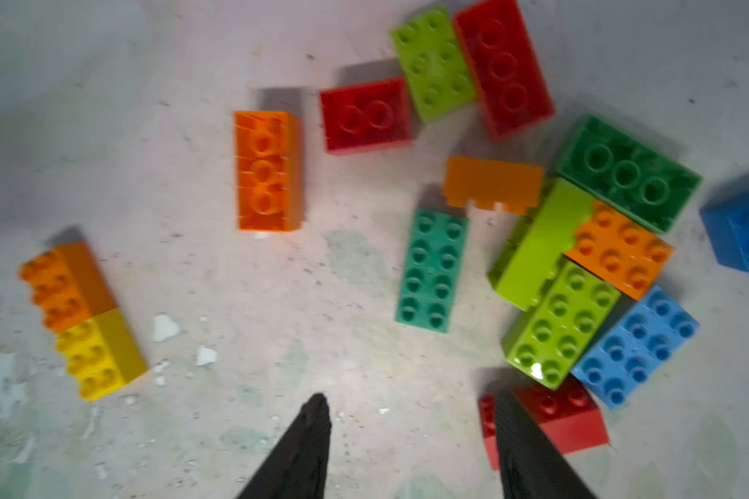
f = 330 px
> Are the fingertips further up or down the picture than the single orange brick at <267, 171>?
down
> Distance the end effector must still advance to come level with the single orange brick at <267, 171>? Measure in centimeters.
12.8 centimeters
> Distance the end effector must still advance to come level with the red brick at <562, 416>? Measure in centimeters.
5.2 centimeters
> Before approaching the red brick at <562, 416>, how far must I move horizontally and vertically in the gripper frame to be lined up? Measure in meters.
0.085 meters to the right and 0.080 meters down
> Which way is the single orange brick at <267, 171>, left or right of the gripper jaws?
left
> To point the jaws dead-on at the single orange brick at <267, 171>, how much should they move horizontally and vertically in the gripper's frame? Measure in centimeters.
8.5 centimeters to the left and 2.3 centimeters up
